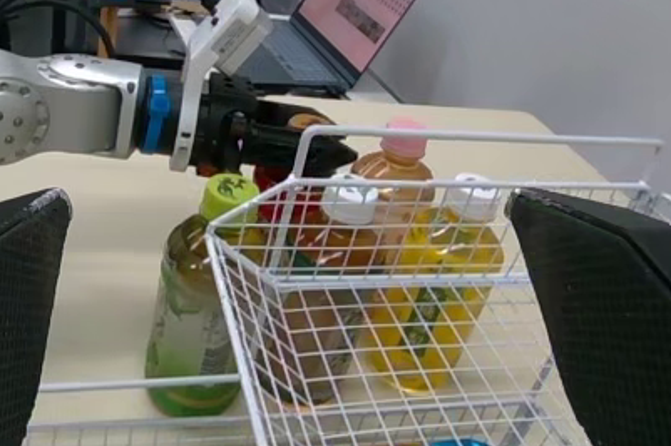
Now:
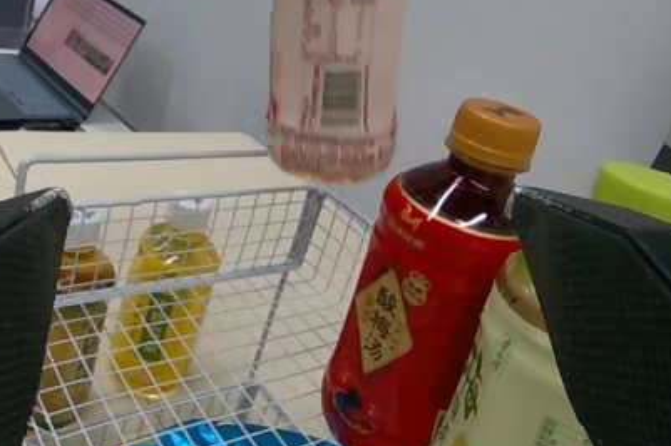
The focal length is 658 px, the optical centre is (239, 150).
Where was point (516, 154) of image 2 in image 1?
out of view
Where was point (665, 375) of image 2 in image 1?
on the gripper
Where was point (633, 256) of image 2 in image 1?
on the gripper
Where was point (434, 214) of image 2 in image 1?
out of view
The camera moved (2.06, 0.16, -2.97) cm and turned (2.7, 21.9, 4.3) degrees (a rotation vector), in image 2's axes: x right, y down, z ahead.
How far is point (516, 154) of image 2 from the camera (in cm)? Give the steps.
Same point in image 1: out of view, so can't triangulate
Estimated depth ≈ 26.3 cm
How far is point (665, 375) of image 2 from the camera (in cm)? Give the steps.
Same point in image 1: it moves with the camera, so can't triangulate
Estimated depth ≈ 6.8 cm
